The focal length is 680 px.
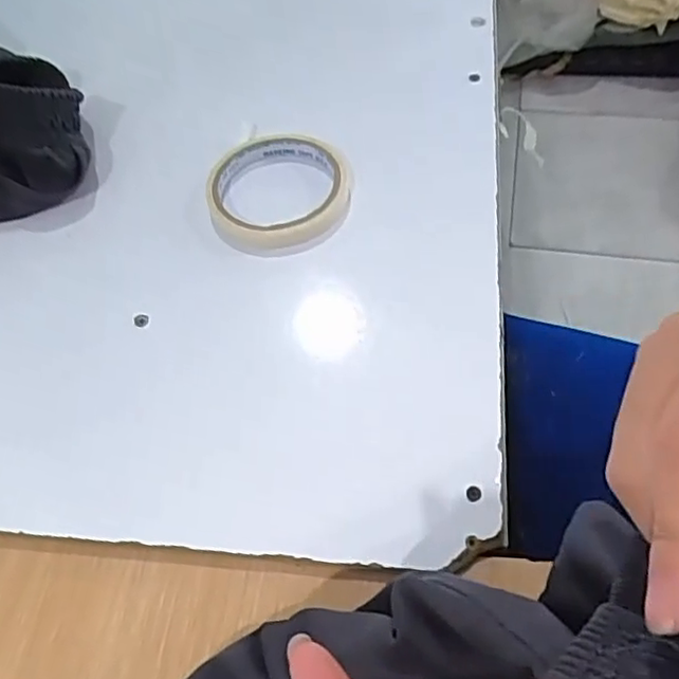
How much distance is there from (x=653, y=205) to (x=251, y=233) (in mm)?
1260

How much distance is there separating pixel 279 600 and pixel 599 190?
1.348m

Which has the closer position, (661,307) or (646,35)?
(661,307)

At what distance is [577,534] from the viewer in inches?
10.60

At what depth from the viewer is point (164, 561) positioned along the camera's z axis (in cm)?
34.3

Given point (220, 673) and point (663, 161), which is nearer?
point (220, 673)

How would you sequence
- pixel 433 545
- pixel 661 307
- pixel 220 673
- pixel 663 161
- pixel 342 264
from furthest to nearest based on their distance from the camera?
pixel 663 161 > pixel 661 307 > pixel 342 264 > pixel 433 545 > pixel 220 673

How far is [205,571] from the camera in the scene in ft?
1.118

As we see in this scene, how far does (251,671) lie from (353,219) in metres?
0.570

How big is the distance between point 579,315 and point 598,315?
3.5 cm

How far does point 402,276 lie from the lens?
2.770ft

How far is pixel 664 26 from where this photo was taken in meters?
1.469

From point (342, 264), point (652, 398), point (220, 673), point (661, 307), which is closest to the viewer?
point (652, 398)

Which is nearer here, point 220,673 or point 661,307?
point 220,673

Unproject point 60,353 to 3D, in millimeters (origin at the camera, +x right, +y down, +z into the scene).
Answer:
(-219, 11, 531)

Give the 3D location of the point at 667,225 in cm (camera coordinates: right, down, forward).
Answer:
(67.1, -23.2, 138.2)

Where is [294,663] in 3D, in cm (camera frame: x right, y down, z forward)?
(-1.3, 9.3, 19.4)

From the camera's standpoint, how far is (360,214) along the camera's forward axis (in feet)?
2.554

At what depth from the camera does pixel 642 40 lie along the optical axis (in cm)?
150.3

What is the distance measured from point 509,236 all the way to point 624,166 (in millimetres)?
375

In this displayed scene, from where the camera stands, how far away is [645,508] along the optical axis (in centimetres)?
18.4

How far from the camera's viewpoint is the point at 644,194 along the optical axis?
145.3 cm

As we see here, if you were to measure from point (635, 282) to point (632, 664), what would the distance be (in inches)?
49.56
